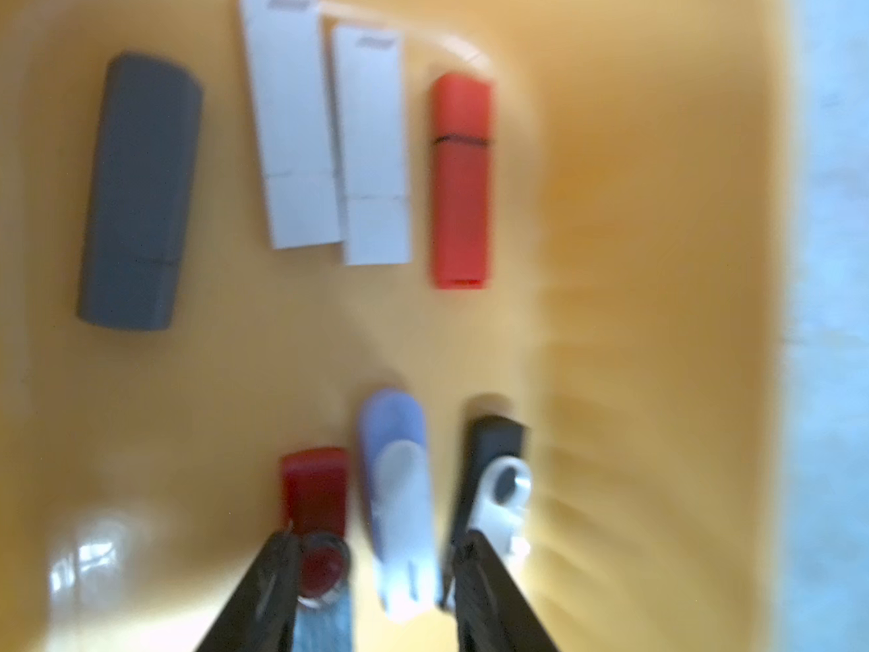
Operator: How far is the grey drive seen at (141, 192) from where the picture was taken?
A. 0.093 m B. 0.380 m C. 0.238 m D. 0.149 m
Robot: A
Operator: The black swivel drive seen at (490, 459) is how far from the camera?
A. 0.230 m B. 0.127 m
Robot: B
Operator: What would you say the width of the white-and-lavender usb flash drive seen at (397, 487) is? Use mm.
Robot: 17 mm
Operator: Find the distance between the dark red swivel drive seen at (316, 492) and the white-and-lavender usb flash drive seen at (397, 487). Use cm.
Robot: 2.0 cm
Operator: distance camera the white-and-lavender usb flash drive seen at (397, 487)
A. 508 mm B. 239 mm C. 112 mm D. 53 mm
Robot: C
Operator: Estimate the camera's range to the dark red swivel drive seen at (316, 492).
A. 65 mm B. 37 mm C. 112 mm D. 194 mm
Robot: C
